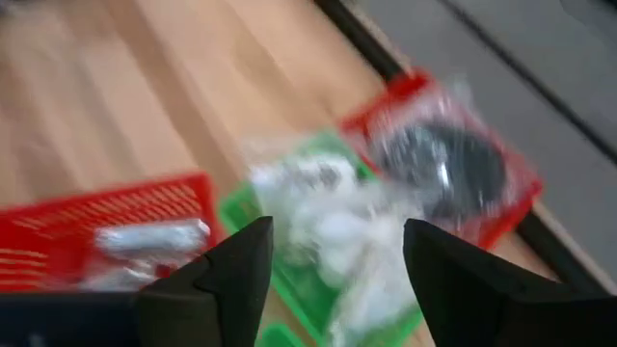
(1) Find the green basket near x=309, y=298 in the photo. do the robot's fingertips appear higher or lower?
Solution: In the photo, the robot's fingertips appear higher than the green basket near x=309, y=298.
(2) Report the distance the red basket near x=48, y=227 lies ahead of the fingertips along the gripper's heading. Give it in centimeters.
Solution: I'd say 10.4 cm.
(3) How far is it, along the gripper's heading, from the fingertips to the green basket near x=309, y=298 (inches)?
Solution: Still 2.9 in.
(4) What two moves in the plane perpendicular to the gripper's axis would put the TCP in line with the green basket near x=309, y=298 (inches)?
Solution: It's 0.4 in to the left and 3.8 in down in the gripper's frame.
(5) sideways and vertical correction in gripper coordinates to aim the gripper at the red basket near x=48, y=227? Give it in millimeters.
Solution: Aligning the claw with the red basket near x=48, y=227 in the tool frame takes 203 mm to the left and 61 mm down.
